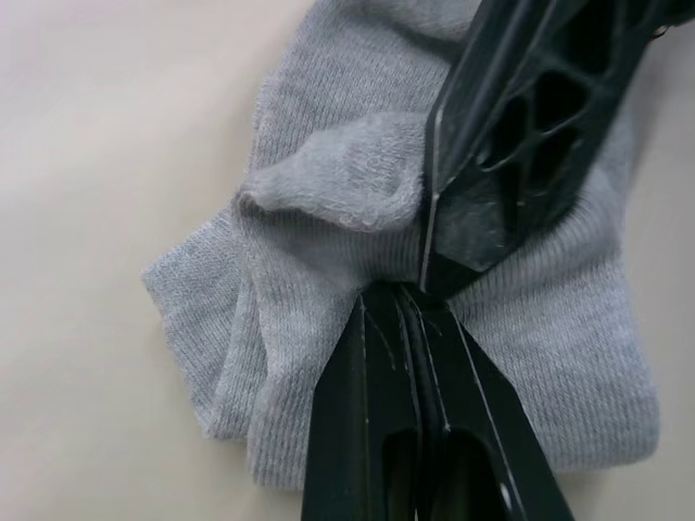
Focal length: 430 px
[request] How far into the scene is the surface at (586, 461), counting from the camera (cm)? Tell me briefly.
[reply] From where the picture was taken, the surface at (586, 461) is about 7.7cm away.
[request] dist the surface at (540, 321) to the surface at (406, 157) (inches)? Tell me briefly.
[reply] The 3D distance between the surface at (540, 321) and the surface at (406, 157) comes to 1.7in.
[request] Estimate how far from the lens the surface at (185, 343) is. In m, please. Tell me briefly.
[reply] From where the picture was taken, the surface at (185, 343) is about 0.090m away.
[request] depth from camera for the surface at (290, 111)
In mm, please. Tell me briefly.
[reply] The surface at (290, 111) sits 97mm from the camera.
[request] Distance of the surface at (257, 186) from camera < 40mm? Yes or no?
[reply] no
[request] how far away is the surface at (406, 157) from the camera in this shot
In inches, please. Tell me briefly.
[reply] From the viewpoint of this photo, the surface at (406, 157) is 3.2in away.
